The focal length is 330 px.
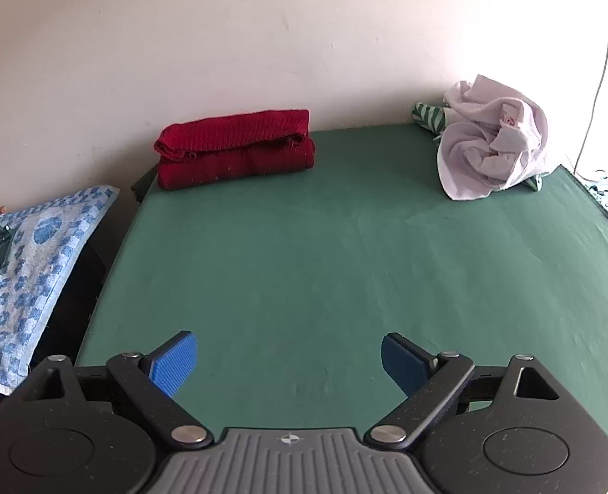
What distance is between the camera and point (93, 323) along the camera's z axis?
1.083ft

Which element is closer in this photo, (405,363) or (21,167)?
(405,363)

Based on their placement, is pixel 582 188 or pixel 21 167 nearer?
pixel 582 188

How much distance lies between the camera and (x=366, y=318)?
0.319 metres

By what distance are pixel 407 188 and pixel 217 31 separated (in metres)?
0.408

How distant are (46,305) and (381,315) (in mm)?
435

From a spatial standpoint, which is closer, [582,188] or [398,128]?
[582,188]

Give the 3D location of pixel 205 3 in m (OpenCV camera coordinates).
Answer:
(-0.160, -0.409, 0.453)

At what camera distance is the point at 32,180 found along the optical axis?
1.968 feet

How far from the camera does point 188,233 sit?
433mm

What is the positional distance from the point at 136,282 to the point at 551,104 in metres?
0.915

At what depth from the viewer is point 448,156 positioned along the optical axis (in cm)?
48.1

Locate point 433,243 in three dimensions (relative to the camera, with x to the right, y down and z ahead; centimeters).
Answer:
(15.3, -0.5, 38.7)

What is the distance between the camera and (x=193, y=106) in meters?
0.574

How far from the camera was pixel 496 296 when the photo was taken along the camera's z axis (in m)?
0.321

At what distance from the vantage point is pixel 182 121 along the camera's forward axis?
0.590 metres

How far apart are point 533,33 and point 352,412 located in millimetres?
776

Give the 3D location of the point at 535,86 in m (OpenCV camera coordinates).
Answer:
(0.528, -0.362, 0.585)

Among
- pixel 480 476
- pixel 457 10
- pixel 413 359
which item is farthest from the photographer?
pixel 457 10

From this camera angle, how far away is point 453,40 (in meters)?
0.526

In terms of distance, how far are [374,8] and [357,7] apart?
0.032m

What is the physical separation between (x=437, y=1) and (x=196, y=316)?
2.118 feet

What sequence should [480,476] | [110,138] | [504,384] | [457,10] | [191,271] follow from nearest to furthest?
[480,476] < [504,384] < [191,271] < [457,10] < [110,138]
